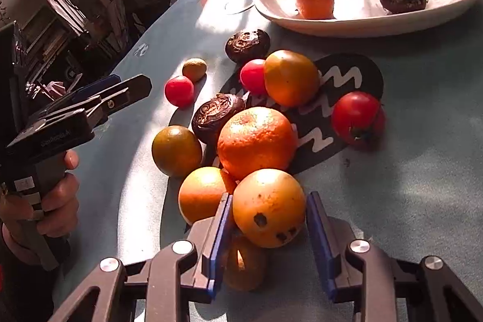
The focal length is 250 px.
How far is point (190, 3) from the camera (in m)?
0.43
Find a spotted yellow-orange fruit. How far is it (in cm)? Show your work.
Pixel: (269, 206)
Edges: (269, 168), (269, 248)
Size in pixels = 248 − 168 = 80 px
Physical size ≈ 3.8 cm
Depth = focal length × physical size ÷ size in pixels = 250 × 3.8 ÷ 80 = 11.9 cm
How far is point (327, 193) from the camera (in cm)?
13.5
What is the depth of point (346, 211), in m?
0.12
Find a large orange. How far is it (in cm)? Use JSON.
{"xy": [257, 141], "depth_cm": 13.0}
